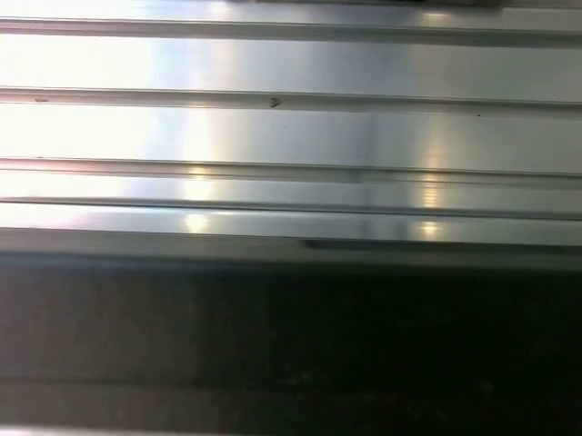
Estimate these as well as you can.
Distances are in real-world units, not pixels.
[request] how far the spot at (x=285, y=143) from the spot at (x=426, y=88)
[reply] 8.1 centimetres
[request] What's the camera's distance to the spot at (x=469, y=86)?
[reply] 19.0 centimetres
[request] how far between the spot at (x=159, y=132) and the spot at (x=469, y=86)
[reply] 16.8 centimetres
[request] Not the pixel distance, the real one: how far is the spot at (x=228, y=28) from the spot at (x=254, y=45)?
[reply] 1.7 centimetres
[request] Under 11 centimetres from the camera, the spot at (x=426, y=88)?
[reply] nope
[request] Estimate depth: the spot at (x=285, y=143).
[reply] 19.5 centimetres
